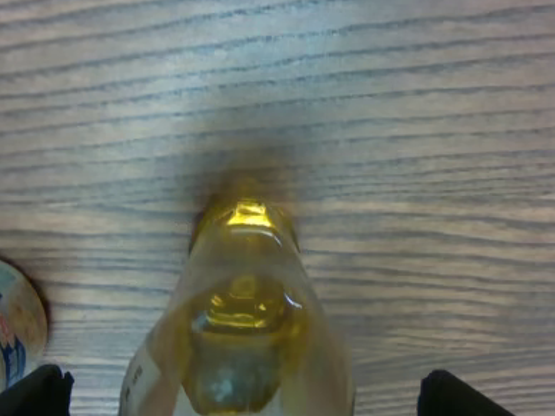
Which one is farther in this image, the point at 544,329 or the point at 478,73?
the point at 544,329

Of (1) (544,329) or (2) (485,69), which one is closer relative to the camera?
(2) (485,69)

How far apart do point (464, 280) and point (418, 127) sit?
7.1 cm

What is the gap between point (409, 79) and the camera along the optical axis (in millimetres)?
193

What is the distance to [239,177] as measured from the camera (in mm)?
195

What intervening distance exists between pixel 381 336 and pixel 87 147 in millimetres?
152

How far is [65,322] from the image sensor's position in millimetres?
199

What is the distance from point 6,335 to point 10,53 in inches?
4.31

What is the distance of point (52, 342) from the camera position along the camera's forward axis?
200 millimetres

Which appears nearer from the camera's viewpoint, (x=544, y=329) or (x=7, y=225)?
(x=7, y=225)

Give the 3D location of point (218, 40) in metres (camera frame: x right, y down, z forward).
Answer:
(-0.024, -0.066, 0.185)

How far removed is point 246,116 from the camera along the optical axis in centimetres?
19.1

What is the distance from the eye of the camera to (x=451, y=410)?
82 mm

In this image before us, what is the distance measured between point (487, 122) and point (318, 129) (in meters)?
0.071

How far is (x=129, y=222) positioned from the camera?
0.638ft

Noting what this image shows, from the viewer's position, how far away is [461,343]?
21.4 centimetres

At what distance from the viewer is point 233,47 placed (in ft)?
0.611

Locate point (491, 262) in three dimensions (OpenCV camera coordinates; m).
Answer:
(0.094, 0.024, 0.208)

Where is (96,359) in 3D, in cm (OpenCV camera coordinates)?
(-8.2, 6.8, 20.3)

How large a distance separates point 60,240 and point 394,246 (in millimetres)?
144

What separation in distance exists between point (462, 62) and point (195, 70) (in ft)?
0.356
